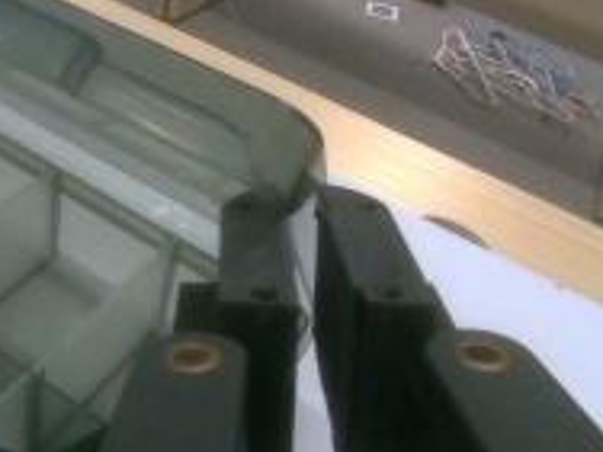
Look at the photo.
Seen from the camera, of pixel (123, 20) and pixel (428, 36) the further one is pixel (428, 36).
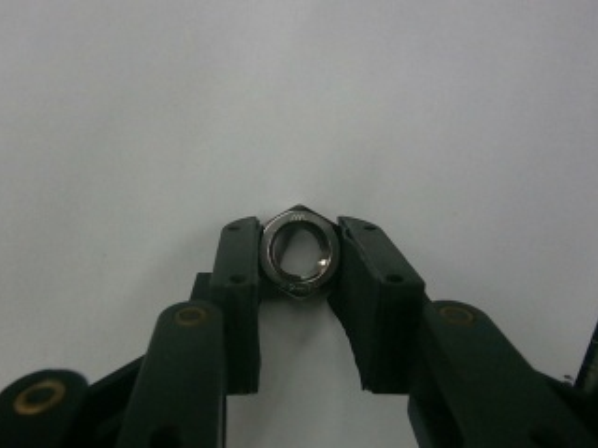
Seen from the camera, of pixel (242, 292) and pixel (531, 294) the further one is pixel (531, 294).
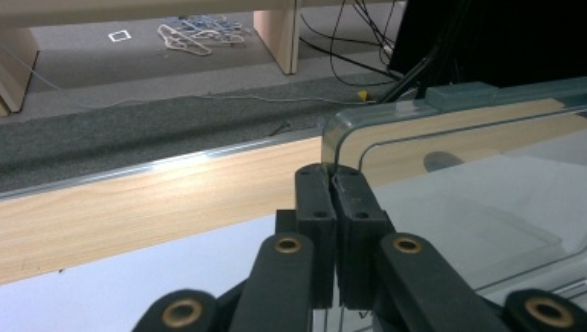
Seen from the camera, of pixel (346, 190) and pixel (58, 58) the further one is pixel (58, 58).
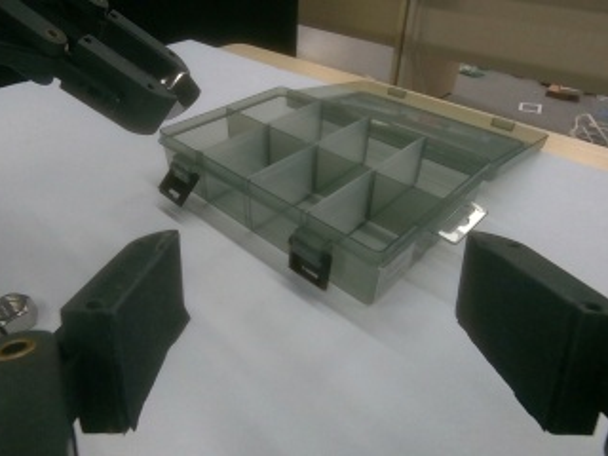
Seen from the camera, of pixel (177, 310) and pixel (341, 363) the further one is pixel (341, 363).
